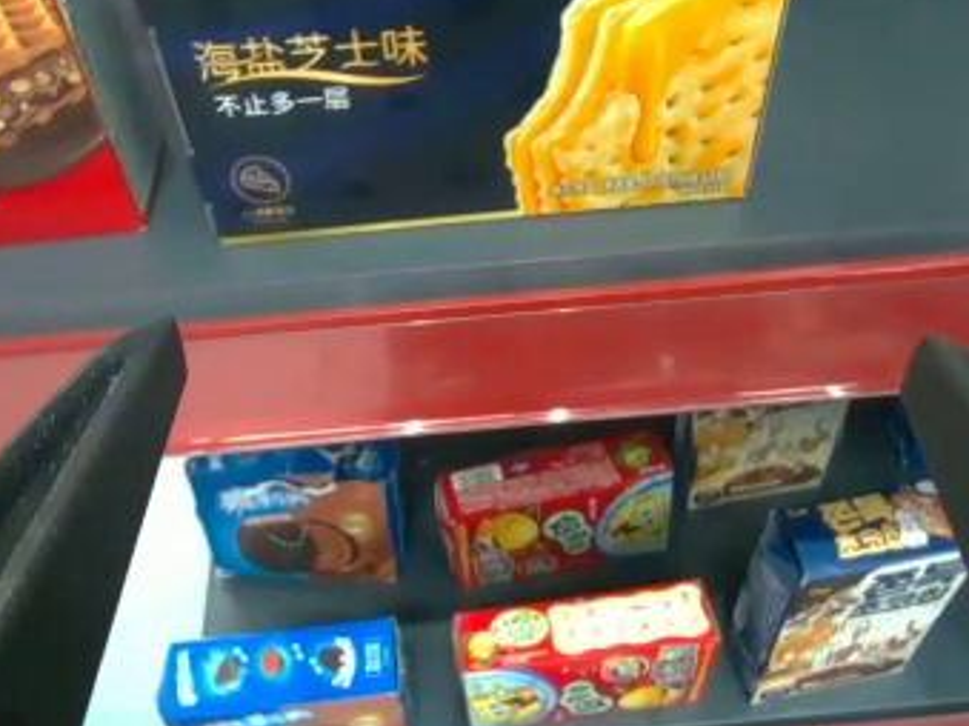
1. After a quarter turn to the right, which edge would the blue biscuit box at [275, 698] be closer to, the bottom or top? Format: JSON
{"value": "top"}
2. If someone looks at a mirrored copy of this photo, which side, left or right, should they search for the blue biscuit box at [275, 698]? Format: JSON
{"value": "right"}
